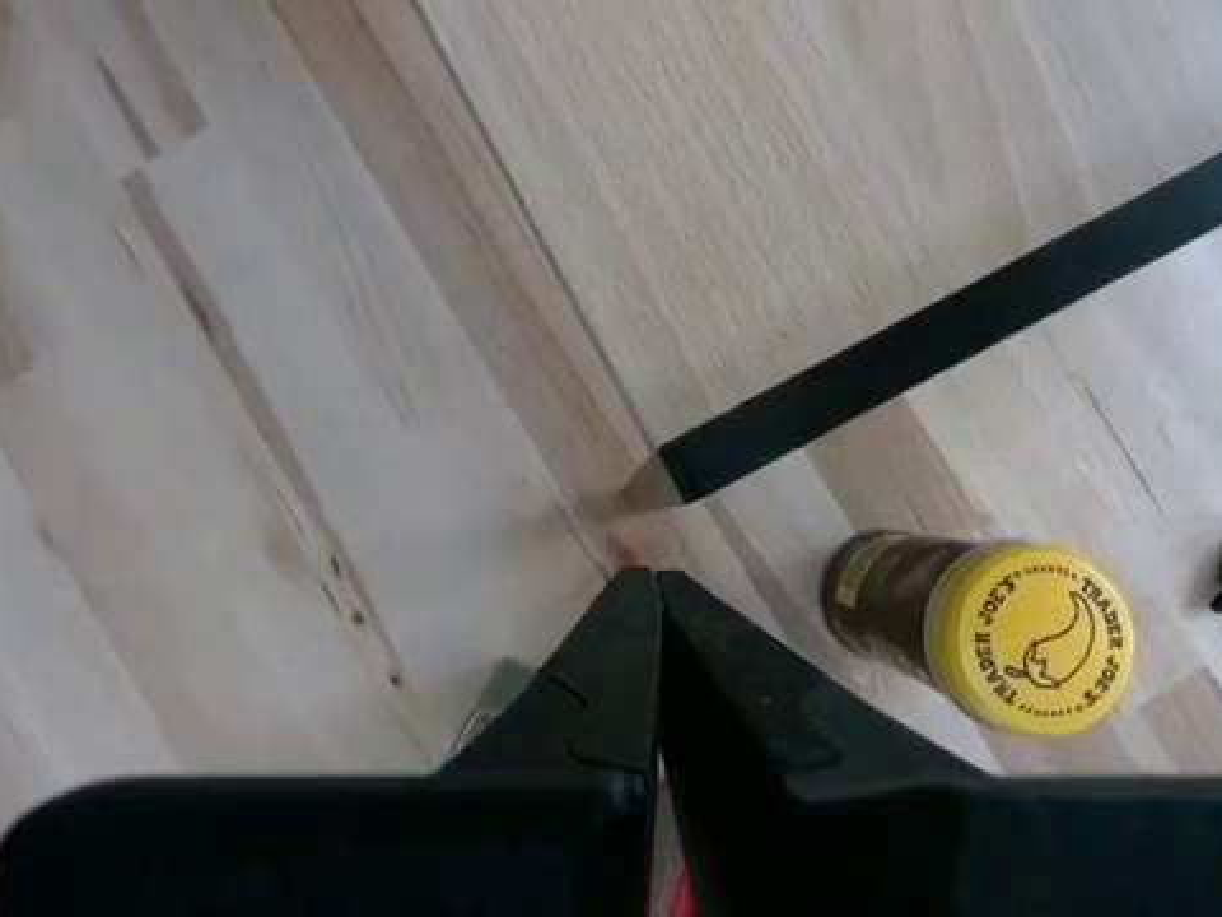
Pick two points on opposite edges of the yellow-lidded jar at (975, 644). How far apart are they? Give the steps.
True size ≈ 4.2 cm
Endpoints: (967, 709), (990, 543)
Size in the image = sqrt((990 - 967)^2 + (709 - 543)^2) = 168 px
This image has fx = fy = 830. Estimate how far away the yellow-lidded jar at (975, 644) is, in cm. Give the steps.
Depth = focal length * true size / size in the image = 830 * 4.2 / 168 = 20.8 cm
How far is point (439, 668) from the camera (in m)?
0.311
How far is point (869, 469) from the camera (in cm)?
31.4
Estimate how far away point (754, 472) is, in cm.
31.5
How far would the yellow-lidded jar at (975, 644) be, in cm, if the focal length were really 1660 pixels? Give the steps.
Depth = focal length * true size / size in the image = 1660 * 4.2 / 168 = 41.5 cm
